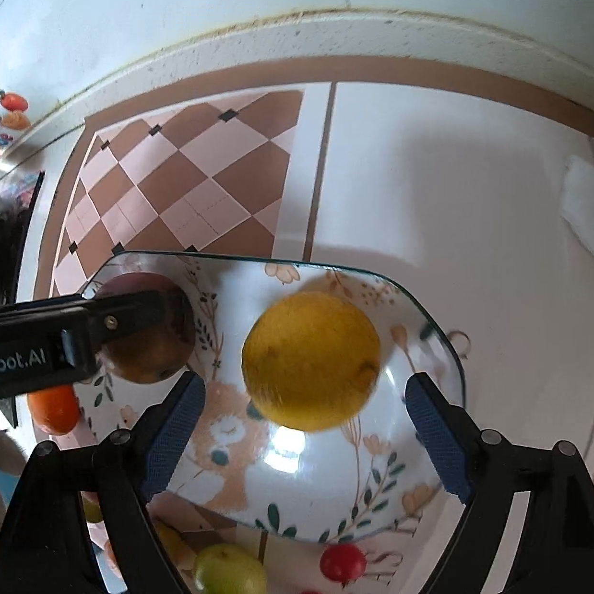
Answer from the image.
Input: Hey, can you tell me if the yellow fruit at column 312, row 352 is wider than 4 cm? Return a boolean.
Output: True
Input: Which way does the yellow fruit at column 312, row 352 have to go in the picture to reach the patterned plate at column 342, row 484? Up or down?
Output: Down.
